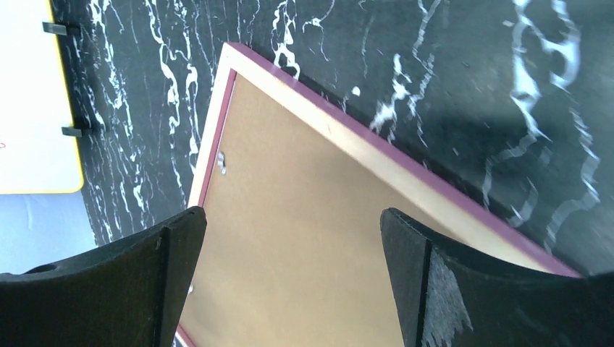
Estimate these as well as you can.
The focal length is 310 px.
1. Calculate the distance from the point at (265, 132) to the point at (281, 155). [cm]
2.4
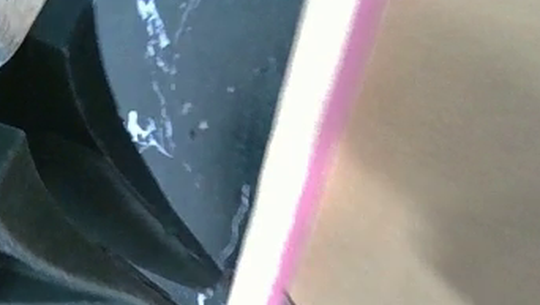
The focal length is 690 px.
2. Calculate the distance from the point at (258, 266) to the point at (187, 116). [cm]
7.2
